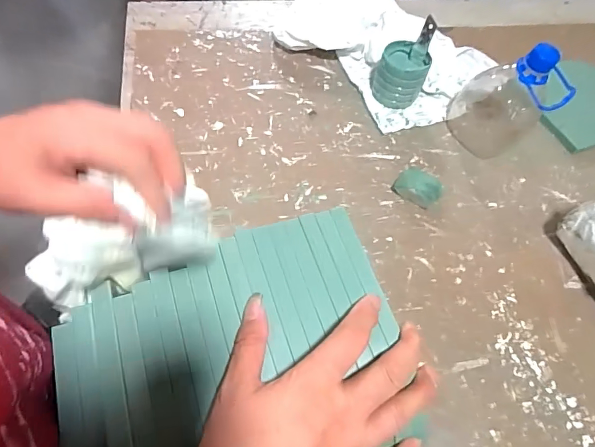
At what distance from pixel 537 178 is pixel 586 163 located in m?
0.08

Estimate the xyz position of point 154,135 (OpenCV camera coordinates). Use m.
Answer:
(-0.081, -0.050, 0.233)

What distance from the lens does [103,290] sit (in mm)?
264

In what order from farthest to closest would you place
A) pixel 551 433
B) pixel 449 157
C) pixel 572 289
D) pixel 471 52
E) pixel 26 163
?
pixel 471 52 → pixel 449 157 → pixel 572 289 → pixel 551 433 → pixel 26 163

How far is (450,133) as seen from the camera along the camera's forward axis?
57.0cm

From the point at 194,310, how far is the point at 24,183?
121mm

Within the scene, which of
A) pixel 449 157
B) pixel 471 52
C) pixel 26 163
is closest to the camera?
pixel 26 163

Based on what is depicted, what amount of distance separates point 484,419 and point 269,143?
391mm

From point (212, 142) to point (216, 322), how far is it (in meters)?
0.32

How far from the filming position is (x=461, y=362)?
1.360ft

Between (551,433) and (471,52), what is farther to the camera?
(471,52)

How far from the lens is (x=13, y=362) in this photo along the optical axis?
194mm

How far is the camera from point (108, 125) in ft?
0.73

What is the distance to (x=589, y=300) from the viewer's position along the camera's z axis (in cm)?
46.1

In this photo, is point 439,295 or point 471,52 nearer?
point 439,295

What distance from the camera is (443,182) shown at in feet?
1.73

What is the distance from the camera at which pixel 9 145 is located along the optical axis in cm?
20.9

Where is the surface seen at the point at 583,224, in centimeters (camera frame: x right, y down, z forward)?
(30.6, 0.1, 43.9)

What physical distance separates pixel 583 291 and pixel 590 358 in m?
0.08

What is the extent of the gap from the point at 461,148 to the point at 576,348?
0.906 ft

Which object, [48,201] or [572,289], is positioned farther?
[572,289]

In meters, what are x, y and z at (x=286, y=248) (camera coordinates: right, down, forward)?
(-0.008, 0.018, 0.292)

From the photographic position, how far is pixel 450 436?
380 millimetres
